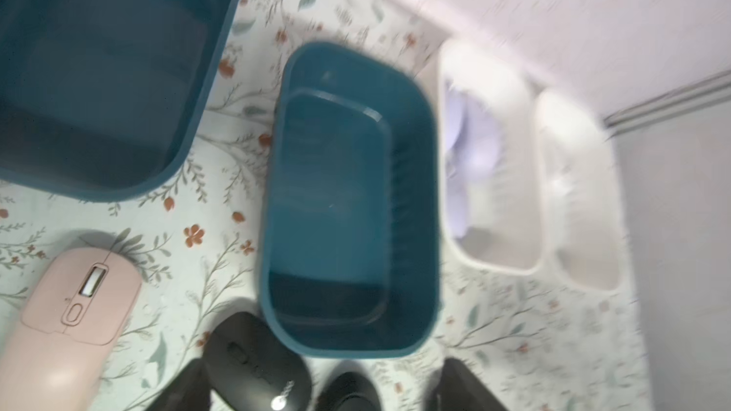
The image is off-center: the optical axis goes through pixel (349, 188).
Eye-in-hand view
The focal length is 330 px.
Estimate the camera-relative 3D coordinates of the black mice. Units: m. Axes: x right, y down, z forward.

(-0.054, 0.128, 0.246)

